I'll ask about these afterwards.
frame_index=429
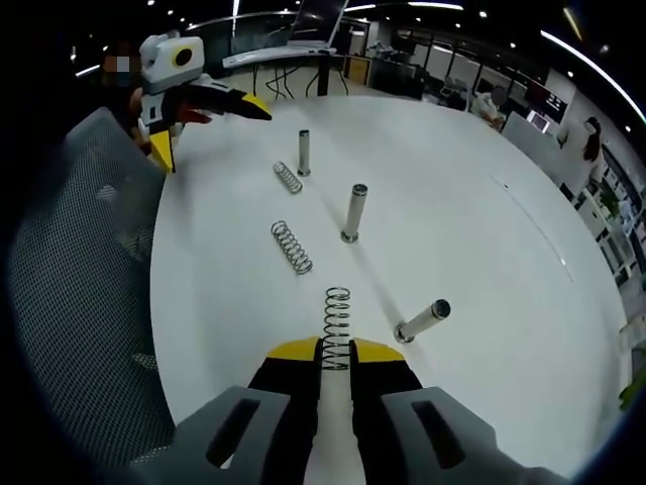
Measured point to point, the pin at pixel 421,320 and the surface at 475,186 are 30.0 cm apart.
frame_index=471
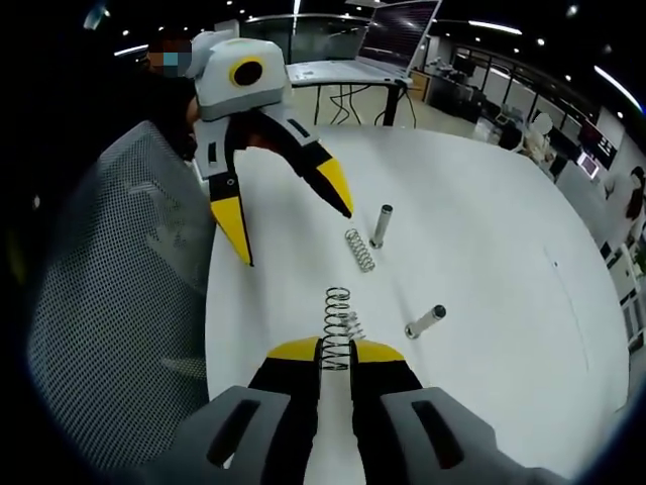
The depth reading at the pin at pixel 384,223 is 21.9 cm.
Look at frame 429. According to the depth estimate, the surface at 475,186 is 29.5 cm from the camera.
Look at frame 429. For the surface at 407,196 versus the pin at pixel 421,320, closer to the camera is the pin at pixel 421,320.
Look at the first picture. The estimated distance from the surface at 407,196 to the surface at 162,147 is 27.7 cm.
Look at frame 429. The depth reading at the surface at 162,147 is 13.4 cm.
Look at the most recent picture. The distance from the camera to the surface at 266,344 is 17.6 cm.
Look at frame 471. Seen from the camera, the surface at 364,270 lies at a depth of 22.9 cm.
